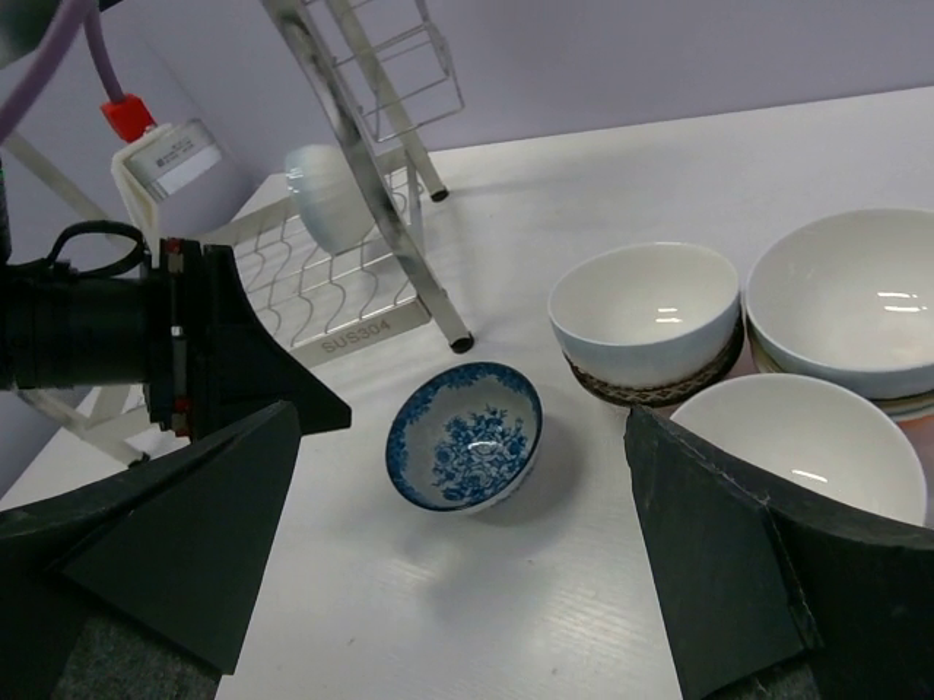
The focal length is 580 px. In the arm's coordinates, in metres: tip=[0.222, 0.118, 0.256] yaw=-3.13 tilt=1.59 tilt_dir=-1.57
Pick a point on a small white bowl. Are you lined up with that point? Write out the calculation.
Small white bowl: pixel (841, 292)
Where the gripper would land if it went straight down: (646, 650)
Gap right in the image: about 0.159 m
Gap up in the image: about 0.165 m
Image right, in the arm's axes = (cos(yaw), sin(yaw)) = (cos(-3.13), sin(-3.13)) = (-1.000, -0.012)
Image up, in the arm's axes = (-sin(yaw), cos(yaw)) = (0.012, -1.000)
Move = gap right * image right + gap up * image up = 0.159 * (-1.000, -0.012) + 0.165 * (0.012, -1.000) = (-0.157, -0.167) m
Target = tip + move = (0.222, 0.118) + (-0.157, -0.167) = (0.065, -0.049) m
Length of the move = sqrt((-0.157)^2 + (-0.167)^2) = 0.229 m
Lined up (within 0.02 m)? 0.229 >= 0.02, so no
